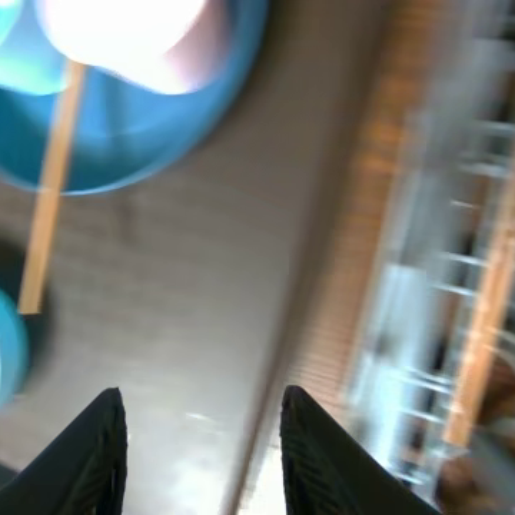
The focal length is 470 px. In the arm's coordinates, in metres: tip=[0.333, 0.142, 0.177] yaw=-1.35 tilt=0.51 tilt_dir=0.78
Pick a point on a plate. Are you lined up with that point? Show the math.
Plate: pixel (142, 128)
Where the gripper would land: (285, 315)
Offset right in the picture ~ -0.089 m
Offset up in the picture ~ 0.116 m
Picture right, in the arm's axes = (cos(yaw), sin(yaw)) = (cos(-1.35), sin(-1.35)) = (0.219, -0.976)
Picture up, in the arm's axes = (-sin(yaw), cos(yaw)) = (0.976, 0.219)
Move = offset right * picture right + offset up * picture up = -0.089 * (0.219, -0.976) + 0.116 * (0.976, 0.219) = (0.094, 0.112) m
Target = tip + move = (0.333, 0.142) + (0.094, 0.112) = (0.427, 0.254) m
Length of the move = sqrt(0.094**2 + 0.112**2) = 0.146 m
Lined up (within 0.02 m)? 0.146 >= 0.02, so no
